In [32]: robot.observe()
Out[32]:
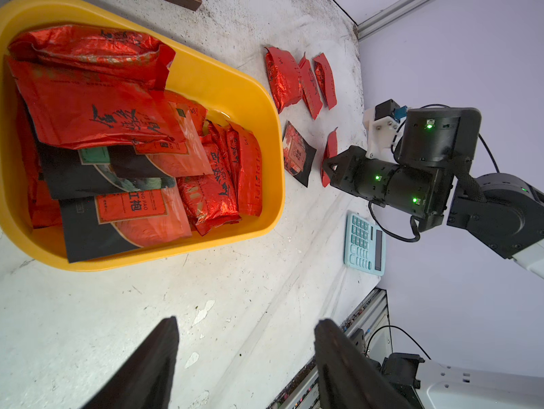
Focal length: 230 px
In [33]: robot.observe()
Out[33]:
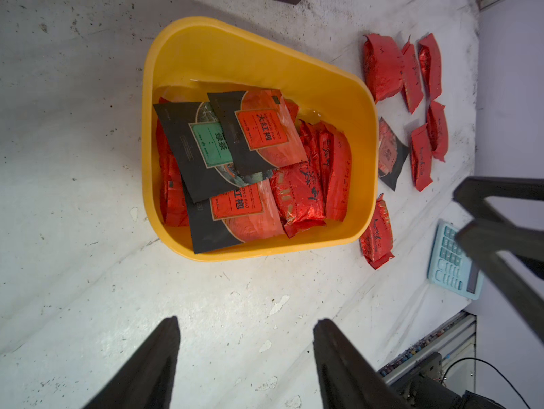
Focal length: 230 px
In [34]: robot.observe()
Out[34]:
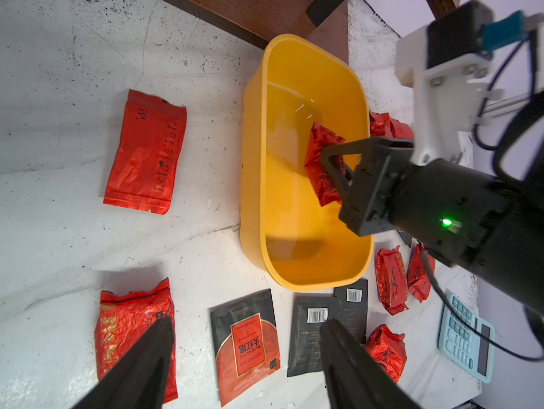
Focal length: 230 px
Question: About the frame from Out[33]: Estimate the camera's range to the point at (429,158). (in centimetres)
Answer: That's 46.0 cm.

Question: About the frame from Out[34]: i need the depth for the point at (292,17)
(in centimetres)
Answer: I'd estimate 31.3 cm.

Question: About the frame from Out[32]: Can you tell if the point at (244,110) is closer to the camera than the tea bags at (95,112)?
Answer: no

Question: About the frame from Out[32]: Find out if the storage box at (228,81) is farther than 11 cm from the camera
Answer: yes

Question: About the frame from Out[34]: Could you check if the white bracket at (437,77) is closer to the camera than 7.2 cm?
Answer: no

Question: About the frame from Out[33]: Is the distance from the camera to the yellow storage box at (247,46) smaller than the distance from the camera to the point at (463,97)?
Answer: yes

